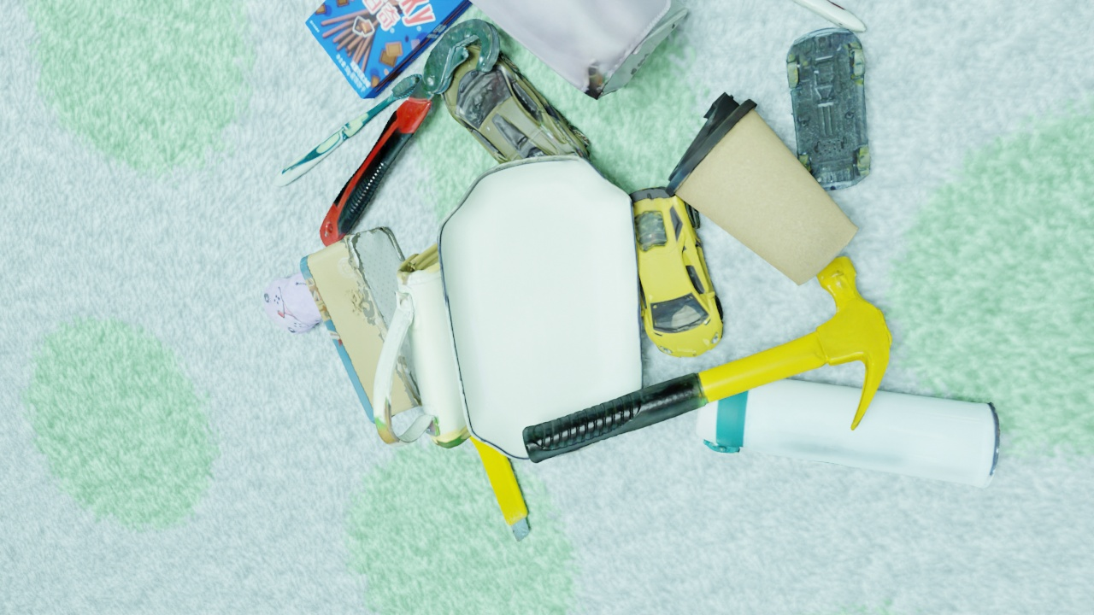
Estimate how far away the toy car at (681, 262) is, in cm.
66.1
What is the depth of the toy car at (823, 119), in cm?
59.3
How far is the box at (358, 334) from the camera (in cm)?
72.8
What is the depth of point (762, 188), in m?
0.547
